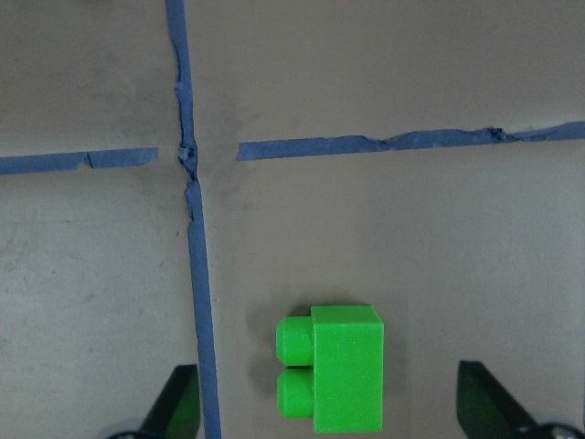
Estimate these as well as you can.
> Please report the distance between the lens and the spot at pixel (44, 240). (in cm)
Around 25.0 cm.
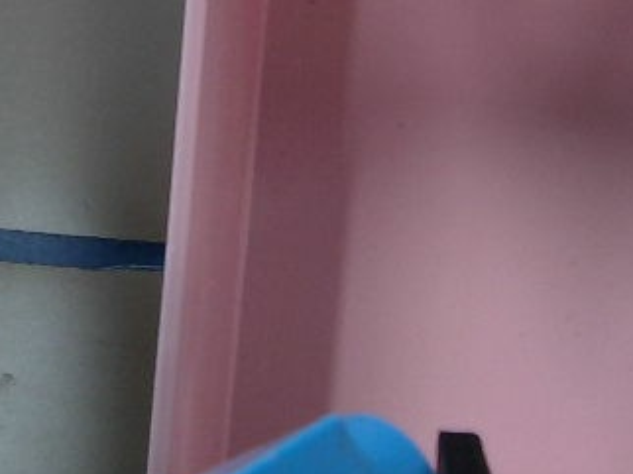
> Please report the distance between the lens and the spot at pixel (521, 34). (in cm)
Around 26.9 cm.
